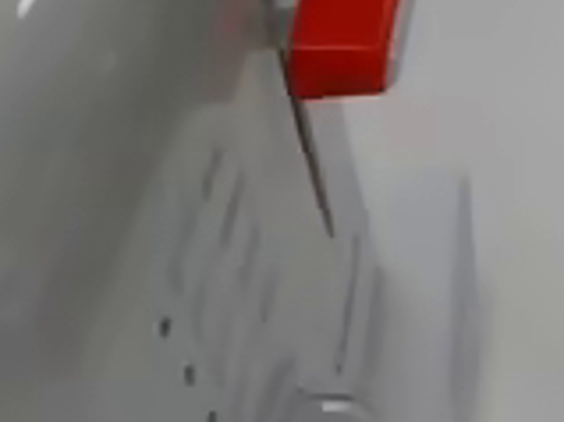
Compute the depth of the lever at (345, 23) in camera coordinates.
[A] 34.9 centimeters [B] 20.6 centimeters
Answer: [B] 20.6 centimeters
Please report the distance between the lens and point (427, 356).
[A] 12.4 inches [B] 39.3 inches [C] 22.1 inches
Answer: [A] 12.4 inches
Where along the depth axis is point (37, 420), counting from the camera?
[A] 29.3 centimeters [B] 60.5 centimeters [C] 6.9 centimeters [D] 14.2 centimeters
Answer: [D] 14.2 centimeters
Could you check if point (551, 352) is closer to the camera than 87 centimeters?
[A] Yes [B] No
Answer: [A] Yes
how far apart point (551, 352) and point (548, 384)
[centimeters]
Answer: 1.4 centimeters
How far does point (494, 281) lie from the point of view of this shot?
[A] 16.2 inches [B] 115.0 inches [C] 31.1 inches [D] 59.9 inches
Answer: [A] 16.2 inches
